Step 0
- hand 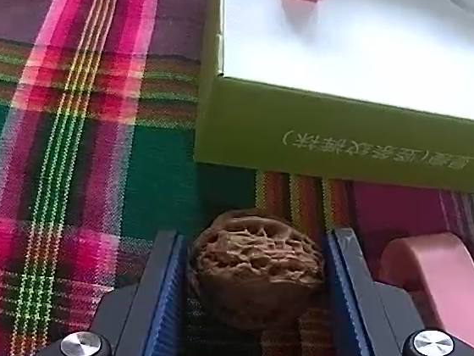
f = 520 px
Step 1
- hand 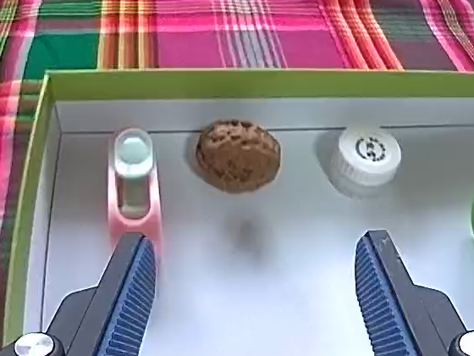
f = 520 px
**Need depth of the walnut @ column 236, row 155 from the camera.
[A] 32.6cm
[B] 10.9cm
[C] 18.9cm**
[C] 18.9cm

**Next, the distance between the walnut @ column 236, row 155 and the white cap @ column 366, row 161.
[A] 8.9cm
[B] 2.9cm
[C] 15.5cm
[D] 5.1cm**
[D] 5.1cm

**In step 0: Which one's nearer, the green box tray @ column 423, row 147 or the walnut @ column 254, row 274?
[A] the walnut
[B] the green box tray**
[A] the walnut

